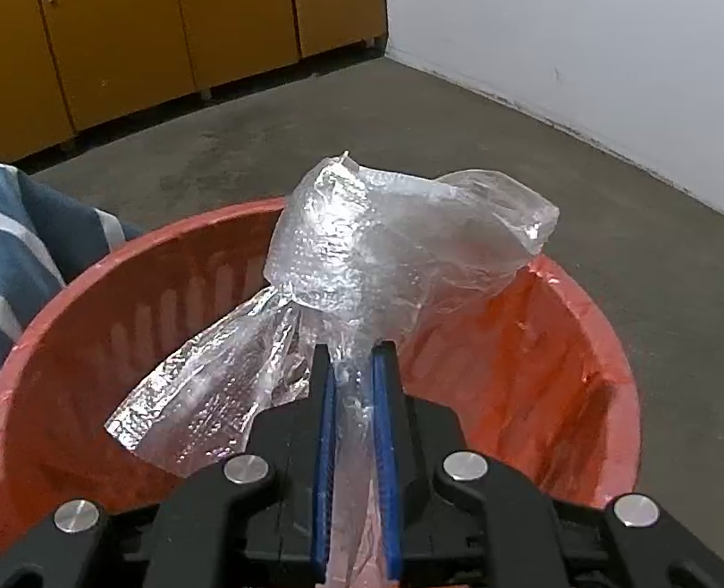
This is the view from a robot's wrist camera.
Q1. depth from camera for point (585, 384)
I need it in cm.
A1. roughly 22.3 centimetres

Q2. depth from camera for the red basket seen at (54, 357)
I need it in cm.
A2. roughly 24.6 centimetres

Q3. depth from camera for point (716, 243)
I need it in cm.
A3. roughly 102.1 centimetres

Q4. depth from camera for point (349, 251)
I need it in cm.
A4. roughly 12.1 centimetres

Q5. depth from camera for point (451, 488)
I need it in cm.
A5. roughly 7.6 centimetres

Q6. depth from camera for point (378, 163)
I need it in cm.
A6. roughly 136.6 centimetres

